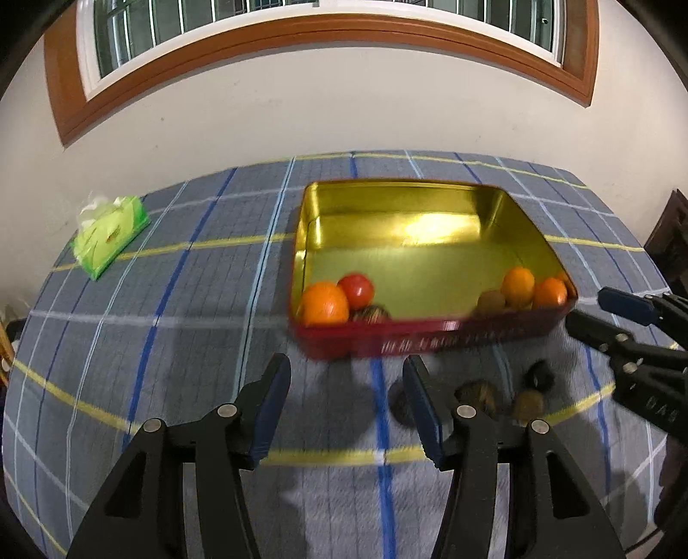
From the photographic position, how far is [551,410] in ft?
0.486

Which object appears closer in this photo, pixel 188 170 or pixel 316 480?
pixel 316 480

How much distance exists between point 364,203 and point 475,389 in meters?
0.220

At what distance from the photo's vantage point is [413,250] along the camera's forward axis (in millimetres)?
261

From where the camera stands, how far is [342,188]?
0.877 feet

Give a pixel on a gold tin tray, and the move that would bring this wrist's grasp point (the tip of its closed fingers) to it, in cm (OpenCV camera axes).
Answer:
[409,201], offset (7.3, -13.6, 15.4)

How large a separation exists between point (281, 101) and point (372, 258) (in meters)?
0.435

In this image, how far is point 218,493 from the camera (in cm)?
4.3

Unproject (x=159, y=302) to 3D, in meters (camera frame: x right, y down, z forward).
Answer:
(-0.196, 0.012, 0.228)

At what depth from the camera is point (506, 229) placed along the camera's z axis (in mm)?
268

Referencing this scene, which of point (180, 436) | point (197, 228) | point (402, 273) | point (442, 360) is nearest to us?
point (180, 436)

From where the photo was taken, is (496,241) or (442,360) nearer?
(442,360)

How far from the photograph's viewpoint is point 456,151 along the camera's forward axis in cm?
55.2

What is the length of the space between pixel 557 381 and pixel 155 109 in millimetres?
811

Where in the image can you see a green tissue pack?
[109,229]

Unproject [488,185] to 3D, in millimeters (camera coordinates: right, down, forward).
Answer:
(168, -124, 260)

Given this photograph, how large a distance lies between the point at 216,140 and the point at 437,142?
51.5cm

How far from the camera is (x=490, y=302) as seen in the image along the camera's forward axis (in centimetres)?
19.7

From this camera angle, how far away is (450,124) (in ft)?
1.637

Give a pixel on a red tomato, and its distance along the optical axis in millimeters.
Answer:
(356, 290), 200 millimeters
